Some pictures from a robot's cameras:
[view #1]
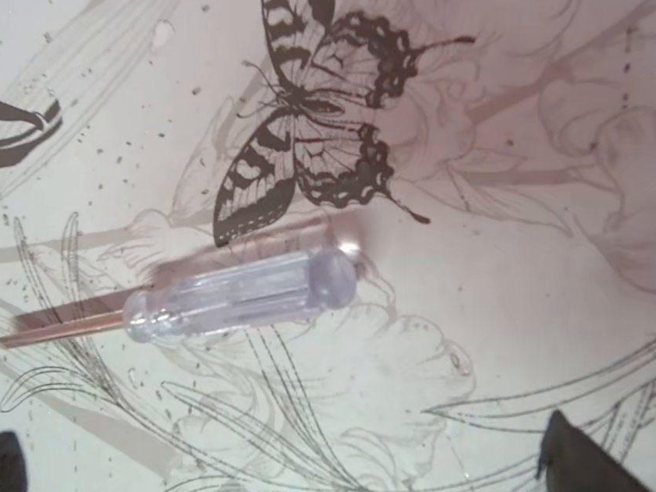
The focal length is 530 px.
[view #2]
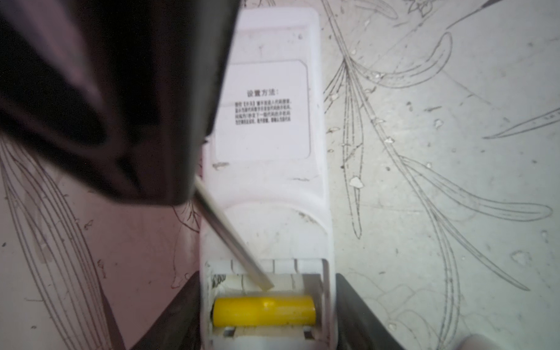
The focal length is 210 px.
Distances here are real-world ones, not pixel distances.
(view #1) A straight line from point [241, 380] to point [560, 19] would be 13 cm long.
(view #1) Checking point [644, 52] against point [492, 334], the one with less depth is point [644, 52].
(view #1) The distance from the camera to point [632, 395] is 13 cm.
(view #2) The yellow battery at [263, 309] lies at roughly 9 cm from the camera.
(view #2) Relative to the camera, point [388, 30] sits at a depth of 11 cm.
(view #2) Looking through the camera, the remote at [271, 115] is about 9 cm away.
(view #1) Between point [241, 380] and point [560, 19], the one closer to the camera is point [560, 19].
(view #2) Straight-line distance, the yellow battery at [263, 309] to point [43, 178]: 14 cm.
